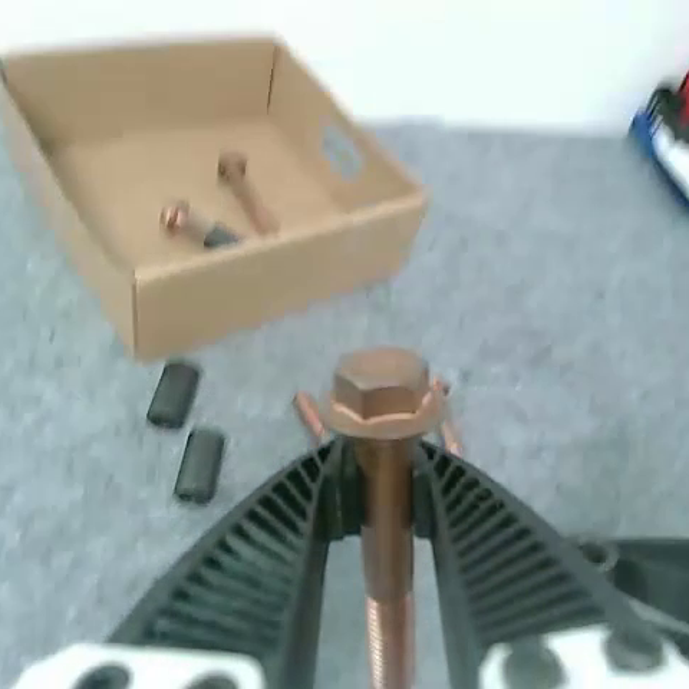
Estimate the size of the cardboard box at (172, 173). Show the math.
Actual span: about 20.1 cm
Edge pixels: (48, 220), (340, 112)
Span in pixels = sqrt((340 - 48)^2 + (220 - 112)^2) = 311 px
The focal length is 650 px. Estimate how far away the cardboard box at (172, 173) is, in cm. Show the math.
Depth = focal length * actual span / span in pixels = 650 * 20.1 / 311 = 42.0 cm
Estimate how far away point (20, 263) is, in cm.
36.7
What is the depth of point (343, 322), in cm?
41.7
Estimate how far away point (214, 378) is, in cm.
36.2
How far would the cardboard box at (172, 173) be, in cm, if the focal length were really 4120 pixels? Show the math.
Depth = focal length * actual span / span in pixels = 4120 * 20.1 / 311 = 266.3 cm
